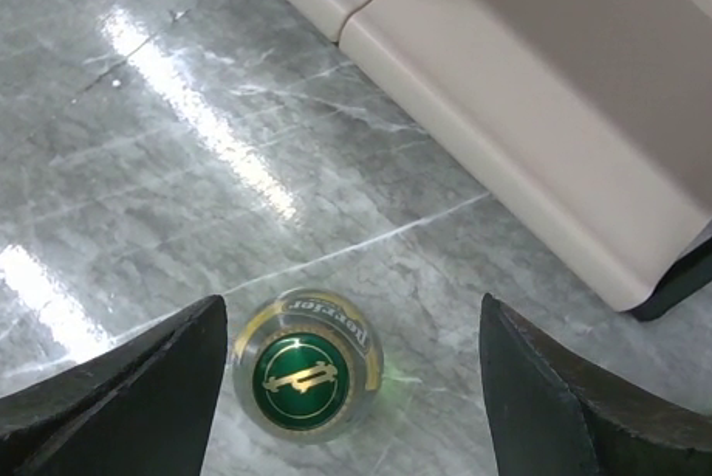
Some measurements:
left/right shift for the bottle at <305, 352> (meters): left: 0.011
